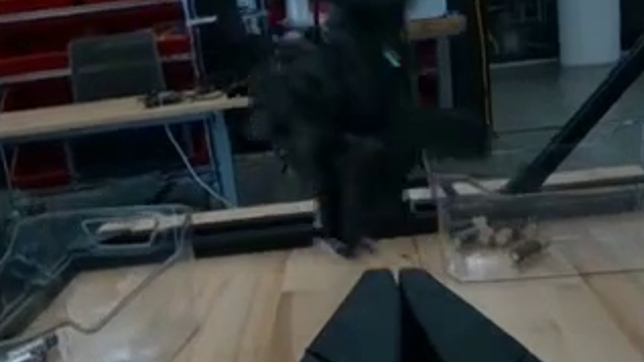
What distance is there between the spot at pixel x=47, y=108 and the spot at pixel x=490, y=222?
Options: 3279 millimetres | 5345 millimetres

3279 millimetres

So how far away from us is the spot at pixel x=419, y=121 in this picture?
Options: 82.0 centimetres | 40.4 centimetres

40.4 centimetres

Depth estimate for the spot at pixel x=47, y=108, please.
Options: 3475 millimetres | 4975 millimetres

3475 millimetres

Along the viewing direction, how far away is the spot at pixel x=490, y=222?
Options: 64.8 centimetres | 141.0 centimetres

64.8 centimetres

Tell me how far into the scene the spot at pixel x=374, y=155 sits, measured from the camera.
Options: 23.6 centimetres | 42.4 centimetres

42.4 centimetres

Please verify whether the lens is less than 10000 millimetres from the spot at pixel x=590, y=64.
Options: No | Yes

Yes

